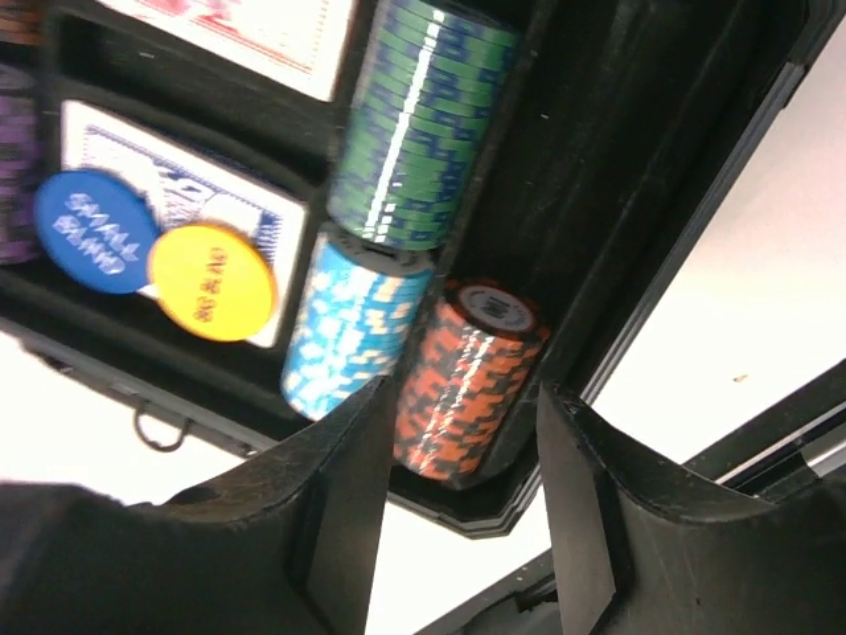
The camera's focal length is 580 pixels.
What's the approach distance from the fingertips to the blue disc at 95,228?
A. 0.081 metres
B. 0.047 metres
A.
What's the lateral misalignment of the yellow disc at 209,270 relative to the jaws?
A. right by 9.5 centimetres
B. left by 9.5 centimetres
B.
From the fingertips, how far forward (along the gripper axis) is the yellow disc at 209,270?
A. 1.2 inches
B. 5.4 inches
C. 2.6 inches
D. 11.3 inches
C.
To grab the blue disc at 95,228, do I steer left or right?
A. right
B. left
B.
